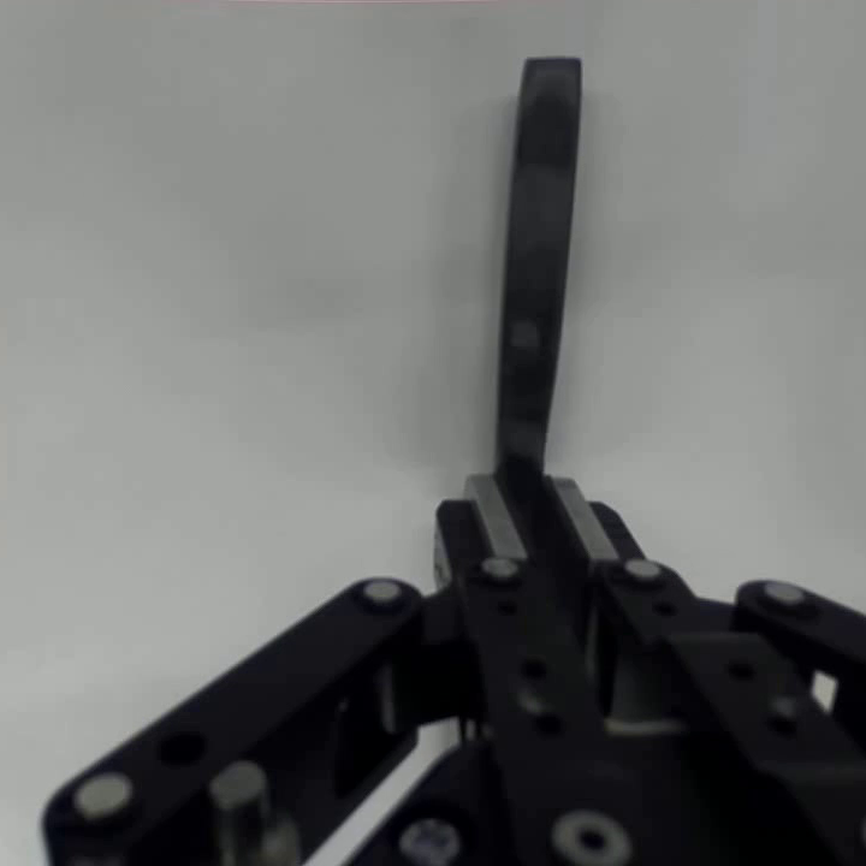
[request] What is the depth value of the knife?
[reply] Estimated at 5.8 inches.
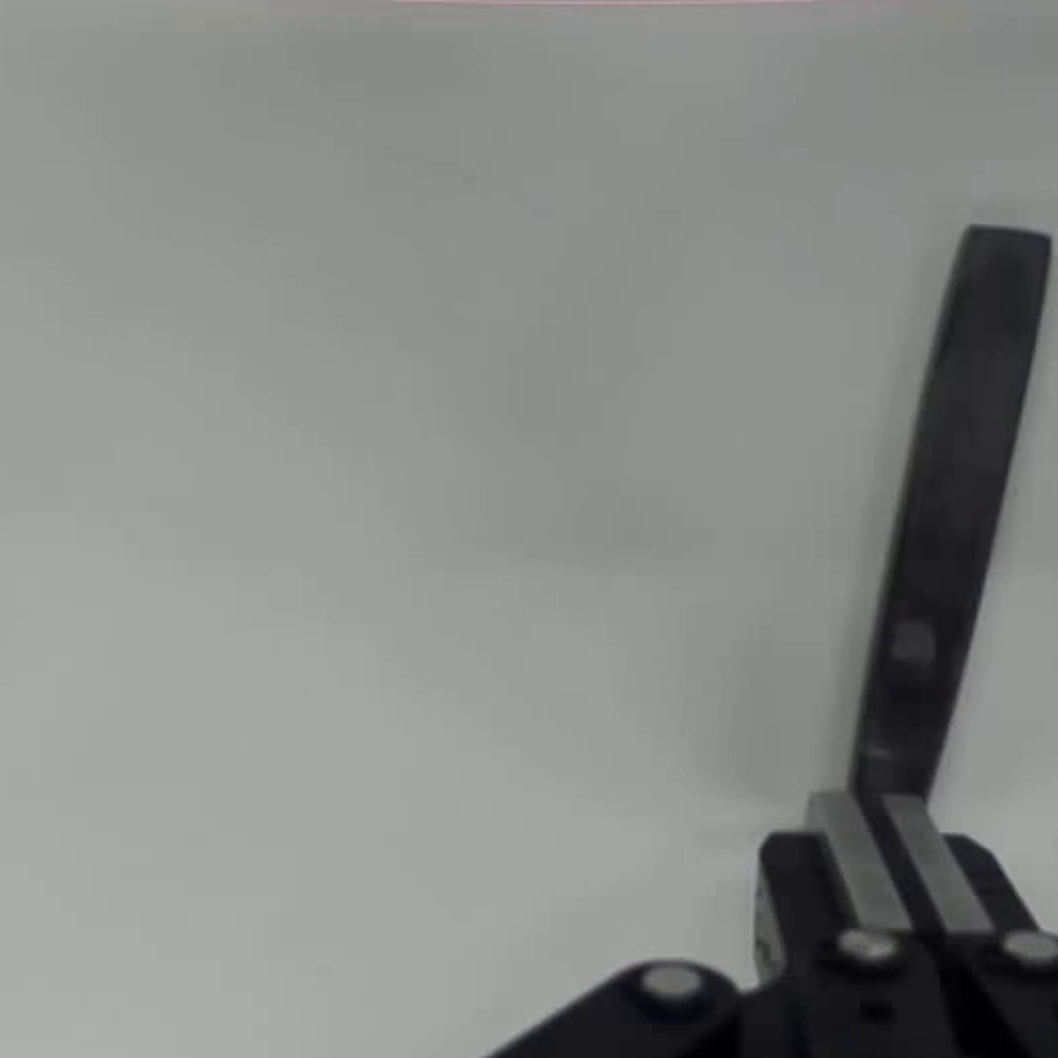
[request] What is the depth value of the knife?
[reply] Estimated at 6.2 inches.
